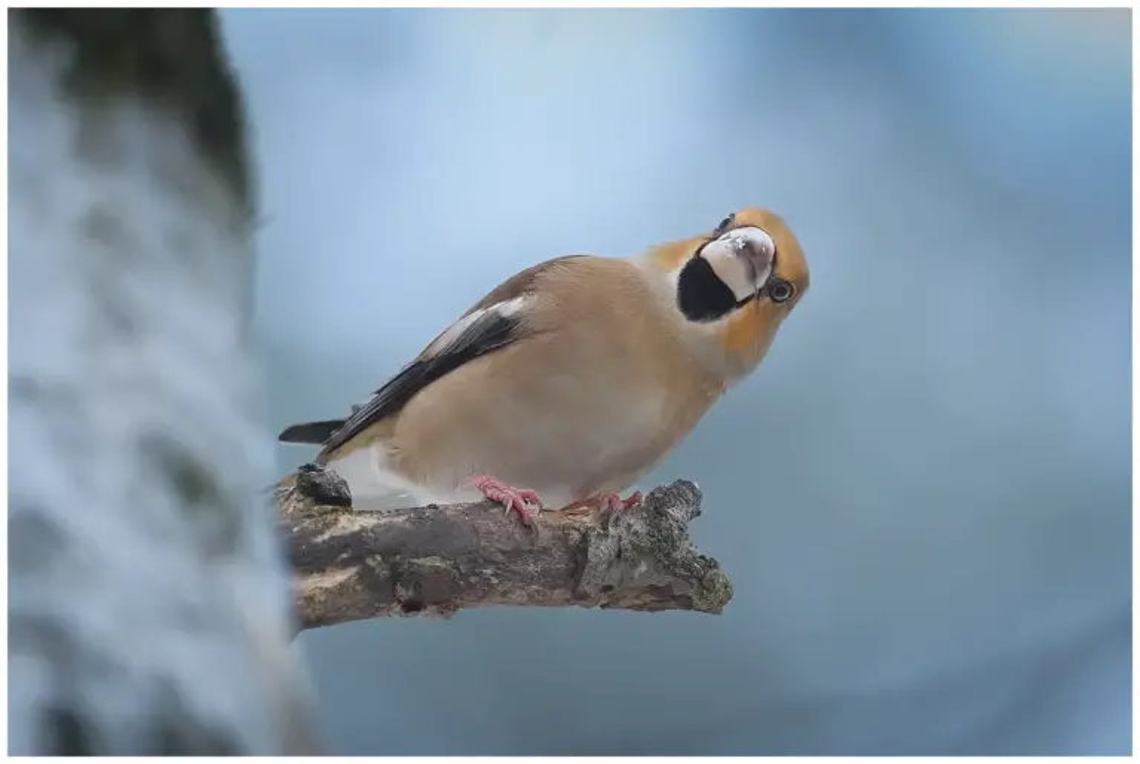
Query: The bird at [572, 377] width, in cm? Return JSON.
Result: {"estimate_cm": 7.7}
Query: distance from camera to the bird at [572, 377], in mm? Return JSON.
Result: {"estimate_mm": 503}
